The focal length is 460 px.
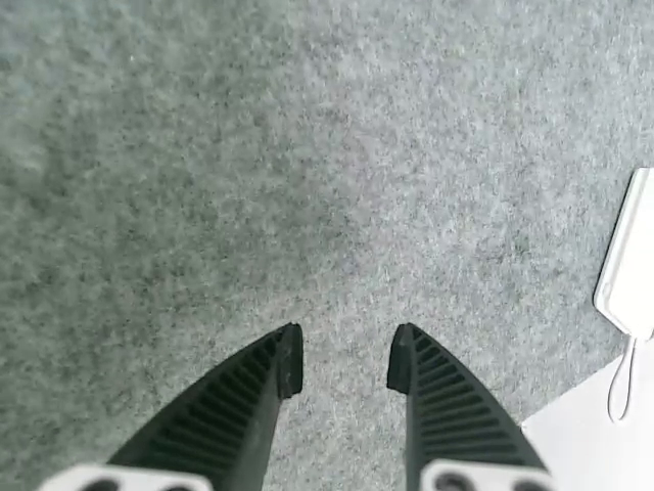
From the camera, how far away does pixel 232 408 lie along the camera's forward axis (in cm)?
9.3

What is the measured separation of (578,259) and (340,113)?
0.191 meters

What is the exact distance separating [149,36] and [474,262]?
17.2 centimetres

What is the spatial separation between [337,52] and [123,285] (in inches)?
4.41

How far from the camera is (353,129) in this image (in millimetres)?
181

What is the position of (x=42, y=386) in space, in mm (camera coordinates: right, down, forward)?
(-87, 42, 138)

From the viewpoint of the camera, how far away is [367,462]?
0.215 metres

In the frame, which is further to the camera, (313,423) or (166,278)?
(313,423)

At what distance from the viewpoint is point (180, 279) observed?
0.508ft

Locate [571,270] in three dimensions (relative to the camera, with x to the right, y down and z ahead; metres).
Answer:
(0.144, 0.015, 0.281)

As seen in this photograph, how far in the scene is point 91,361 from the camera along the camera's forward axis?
0.145 metres

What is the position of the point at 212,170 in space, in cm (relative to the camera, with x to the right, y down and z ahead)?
(-4.1, -2.5, 15.5)

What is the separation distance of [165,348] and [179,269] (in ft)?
0.089

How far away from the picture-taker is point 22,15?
0.122 m

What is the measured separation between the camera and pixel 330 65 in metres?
0.172

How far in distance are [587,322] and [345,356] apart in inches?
7.51

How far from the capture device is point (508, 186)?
0.774ft

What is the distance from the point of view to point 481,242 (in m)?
0.232

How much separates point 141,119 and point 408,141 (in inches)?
4.18

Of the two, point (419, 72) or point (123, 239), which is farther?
point (419, 72)

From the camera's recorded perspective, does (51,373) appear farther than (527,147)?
No

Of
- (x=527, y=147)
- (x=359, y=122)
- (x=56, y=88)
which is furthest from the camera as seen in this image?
(x=527, y=147)

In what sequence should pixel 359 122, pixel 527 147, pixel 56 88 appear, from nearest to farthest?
1. pixel 56 88
2. pixel 359 122
3. pixel 527 147
